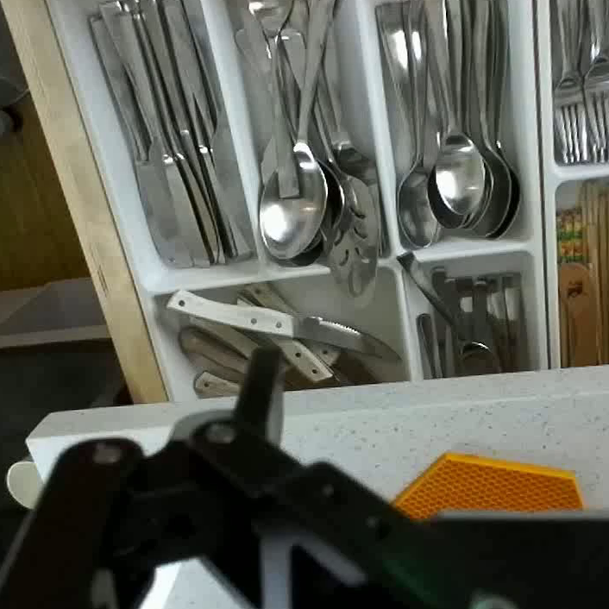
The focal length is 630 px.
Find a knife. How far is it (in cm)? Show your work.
Pixel: (252, 318)
Edges: (169, 300), (387, 345)
Span in pixels = √((387 - 169)² + (345 - 300)²) = 223 px
Actual span ≈ 21.1 cm
Depth = focal length × actual span / span in pixels = 630 × 21.1 / 223 = 59.6 cm
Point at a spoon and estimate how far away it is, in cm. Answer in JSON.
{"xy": [459, 180], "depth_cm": 52.5}
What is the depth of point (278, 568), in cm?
9.7
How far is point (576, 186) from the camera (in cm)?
53.5
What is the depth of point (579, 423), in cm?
46.4
